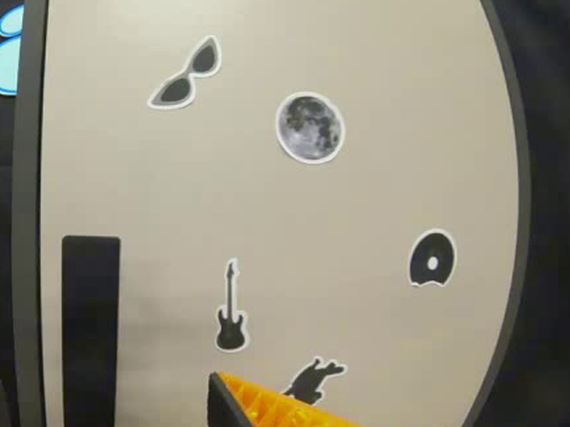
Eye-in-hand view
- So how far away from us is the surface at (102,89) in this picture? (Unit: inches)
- 9.1 in
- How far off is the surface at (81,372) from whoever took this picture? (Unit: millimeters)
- 231 mm
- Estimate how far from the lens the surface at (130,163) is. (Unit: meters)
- 0.239 m
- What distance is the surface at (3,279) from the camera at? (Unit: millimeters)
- 675 mm
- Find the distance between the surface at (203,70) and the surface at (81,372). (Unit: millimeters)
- 238 mm
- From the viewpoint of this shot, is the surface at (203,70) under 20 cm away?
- no
